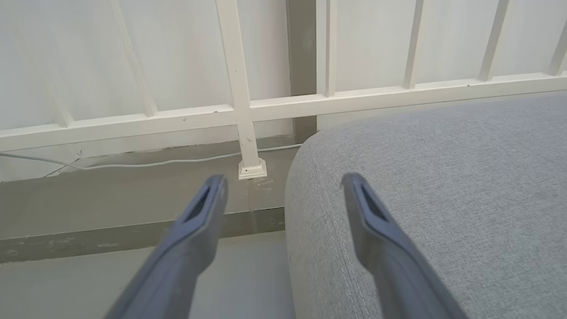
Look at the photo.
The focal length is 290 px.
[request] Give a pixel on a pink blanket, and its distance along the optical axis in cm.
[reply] Not visible.
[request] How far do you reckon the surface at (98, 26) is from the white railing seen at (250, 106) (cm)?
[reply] Around 48.5 cm.
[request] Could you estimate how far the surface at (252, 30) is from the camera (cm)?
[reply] Around 80.6 cm.
